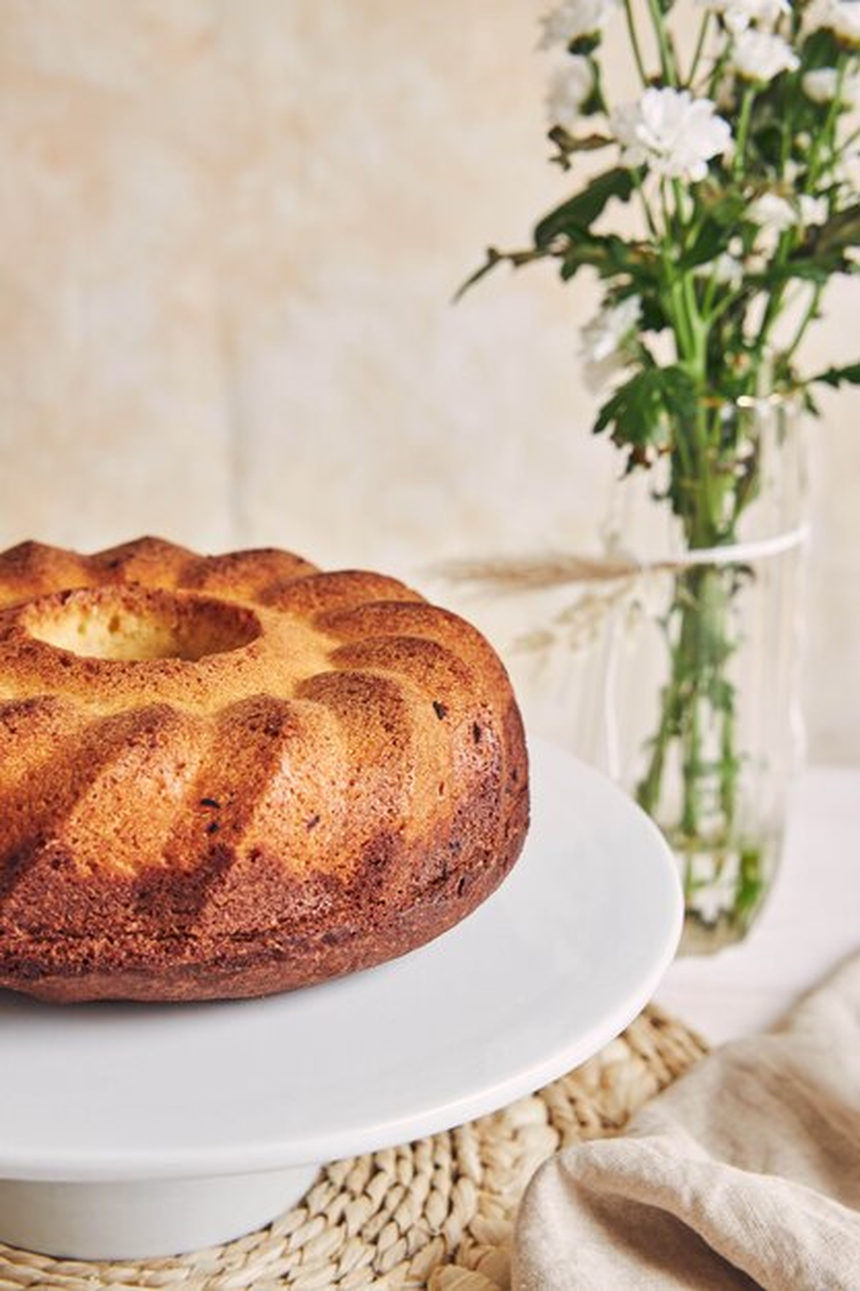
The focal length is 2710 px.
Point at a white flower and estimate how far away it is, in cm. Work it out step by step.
Position in the image: (671, 133)
Opposite edges: (613, 124), (731, 141)
Size in pixels = √((731 − 613)² + (141 − 124)²) = 119 px
Physical size ≈ 4.0 cm
Depth = focal length × physical size / size in pixels = 2710 × 4.0 / 119 = 91.1 cm
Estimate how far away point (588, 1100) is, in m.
0.934
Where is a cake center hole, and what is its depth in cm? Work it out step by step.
Position in the image: (141, 625)
Opposite edges: (27, 621), (258, 630)
Size in pixels = √((258 − 27)² + (630 − 621)²) = 231 px
Physical size ≈ 7.4 cm
Depth = focal length × physical size / size in pixels = 2710 × 7.4 / 231 = 86.8 cm
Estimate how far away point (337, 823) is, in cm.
77.7
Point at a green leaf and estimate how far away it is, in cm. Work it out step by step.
Position in the image: (646, 413)
Opposite edges: (619, 446), (681, 368)
Size in pixels = √((681 − 619)² + (446 − 368)²) = 100 px
Physical size ≈ 3.5 cm
Depth = focal length × physical size / size in pixels = 2710 × 3.5 / 100 = 94.8 cm
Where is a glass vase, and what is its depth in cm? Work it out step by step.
Position in the image: (712, 656)
Opposite edges: (700, 949), (720, 405)
Size in pixels = √((720 − 700)² + (949 − 405)²) = 544 px
Physical size ≈ 20.9 cm
Depth = focal length × physical size / size in pixels = 2710 × 20.9 / 544 = 104.1 cm
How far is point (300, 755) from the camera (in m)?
0.773
